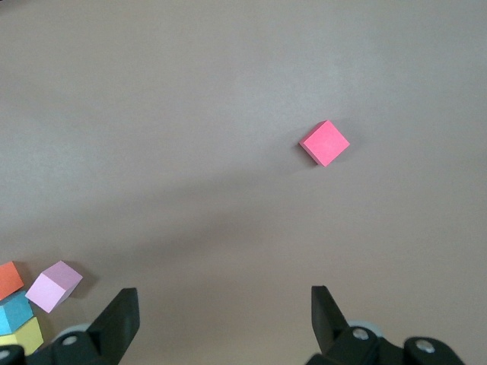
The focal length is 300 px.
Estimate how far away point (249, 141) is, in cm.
57.9
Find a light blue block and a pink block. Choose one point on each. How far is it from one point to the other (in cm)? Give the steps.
Light blue block: pixel (16, 311), depth ≈ 59.8 cm
Pink block: pixel (323, 142), depth ≈ 52.3 cm
Gap across the image ≈ 69.4 cm
Depth gap = 59.8 - 52.3 = 7.5 cm
Straight-line distance = √(gap across the image² + depth gap²) = √(69.4² + 7.5²) = 69.8 cm
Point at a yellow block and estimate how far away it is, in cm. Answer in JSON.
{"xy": [27, 336], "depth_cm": 61.4}
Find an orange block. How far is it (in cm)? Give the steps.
Position in the image: (7, 269)
Edge pixels: (11, 261), (11, 293)
Size in pixels = 293 - 261 = 32 px
Real size ≈ 6.6 cm
Distance from the camera = focal length × real size / size in pixels = 300 × 6.6 / 32 = 61.9 cm
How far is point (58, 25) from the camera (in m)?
0.56
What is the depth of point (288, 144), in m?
0.58
